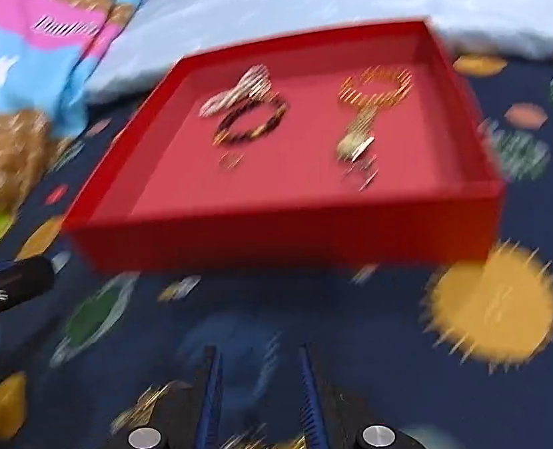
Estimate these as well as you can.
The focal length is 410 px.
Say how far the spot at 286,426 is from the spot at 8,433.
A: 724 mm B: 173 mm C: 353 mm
B: 173 mm
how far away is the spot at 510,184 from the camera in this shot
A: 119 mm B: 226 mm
B: 226 mm
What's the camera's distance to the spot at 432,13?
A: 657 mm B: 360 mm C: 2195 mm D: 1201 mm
B: 360 mm
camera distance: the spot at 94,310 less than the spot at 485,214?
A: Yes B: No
B: No
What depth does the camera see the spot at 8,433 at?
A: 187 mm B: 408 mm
A: 187 mm
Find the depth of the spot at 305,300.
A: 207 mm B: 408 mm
A: 207 mm
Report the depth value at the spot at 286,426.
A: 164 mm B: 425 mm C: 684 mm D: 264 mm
A: 164 mm
